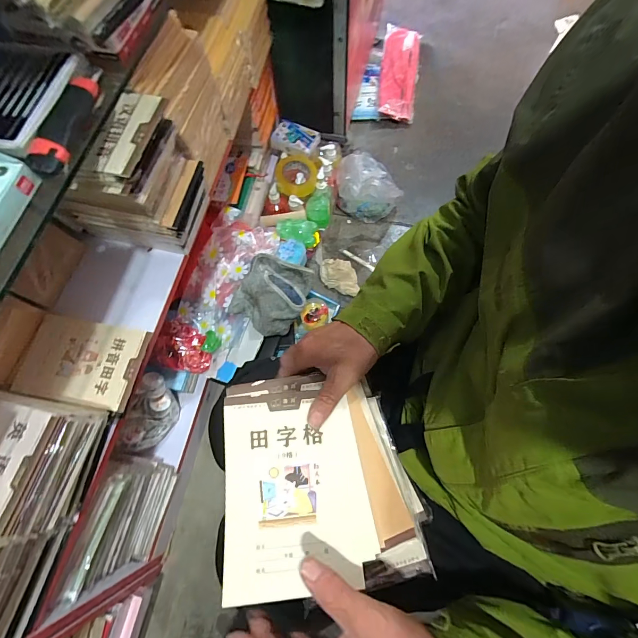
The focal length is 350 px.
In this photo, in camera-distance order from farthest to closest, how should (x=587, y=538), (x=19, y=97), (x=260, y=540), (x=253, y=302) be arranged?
1. (x=253, y=302)
2. (x=19, y=97)
3. (x=260, y=540)
4. (x=587, y=538)

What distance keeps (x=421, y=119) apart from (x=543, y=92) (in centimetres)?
112.5

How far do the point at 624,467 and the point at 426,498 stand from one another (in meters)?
0.276

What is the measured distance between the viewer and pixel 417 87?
1.277 meters

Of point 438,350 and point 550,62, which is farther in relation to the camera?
point 438,350

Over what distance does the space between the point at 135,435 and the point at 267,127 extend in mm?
848

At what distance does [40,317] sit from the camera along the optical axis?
0.604m

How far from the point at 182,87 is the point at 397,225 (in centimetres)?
72.3

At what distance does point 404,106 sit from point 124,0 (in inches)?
40.86

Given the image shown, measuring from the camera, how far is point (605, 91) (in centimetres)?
21.8

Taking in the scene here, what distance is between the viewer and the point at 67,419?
42.8 cm

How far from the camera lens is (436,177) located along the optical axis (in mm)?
1165

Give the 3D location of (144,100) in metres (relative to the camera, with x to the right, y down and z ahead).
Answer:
(-0.232, -0.291, 0.461)

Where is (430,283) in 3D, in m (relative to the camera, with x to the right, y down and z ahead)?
(0.130, -0.042, 0.403)

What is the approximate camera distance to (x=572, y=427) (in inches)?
7.89

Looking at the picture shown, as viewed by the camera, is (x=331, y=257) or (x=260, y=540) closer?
(x=260, y=540)

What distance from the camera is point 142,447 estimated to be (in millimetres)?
776

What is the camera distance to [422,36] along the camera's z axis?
1.318 metres

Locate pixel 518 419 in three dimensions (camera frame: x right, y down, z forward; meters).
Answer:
(0.129, 0.065, 0.225)

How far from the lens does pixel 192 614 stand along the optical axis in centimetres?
76.1

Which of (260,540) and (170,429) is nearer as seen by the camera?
(260,540)

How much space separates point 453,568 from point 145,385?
26.40 inches

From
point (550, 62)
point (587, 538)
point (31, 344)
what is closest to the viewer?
point (587, 538)
